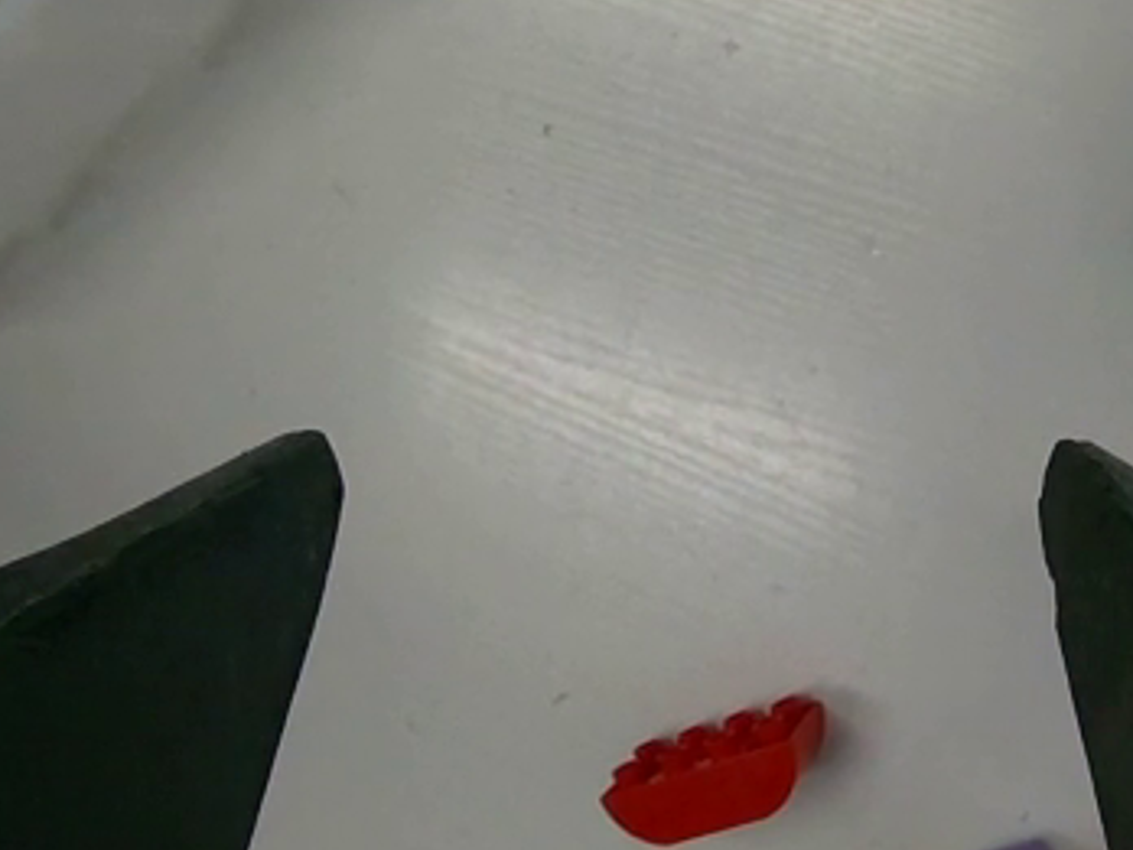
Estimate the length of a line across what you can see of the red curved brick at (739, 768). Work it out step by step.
Real span ~ 6.5 cm
Edge pixels: (607, 813), (820, 742)
Span in pixels = sqrt((820 - 607)**2 + (813 - 742)**2) = 225 px
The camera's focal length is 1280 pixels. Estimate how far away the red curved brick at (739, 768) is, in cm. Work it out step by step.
Distance from the camera = focal length * real span / span in pixels = 1280 * 6.5 / 225 = 37.0 cm
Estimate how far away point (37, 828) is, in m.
0.09
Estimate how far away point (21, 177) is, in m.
0.43
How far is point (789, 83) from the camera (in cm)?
36.6
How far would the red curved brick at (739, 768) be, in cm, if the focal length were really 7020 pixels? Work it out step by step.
Distance from the camera = focal length * real span / span in pixels = 7020 * 6.5 / 225 = 202.8 cm
